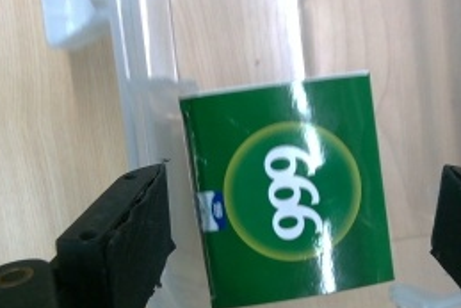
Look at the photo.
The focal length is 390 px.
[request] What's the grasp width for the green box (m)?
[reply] About 0.071 m
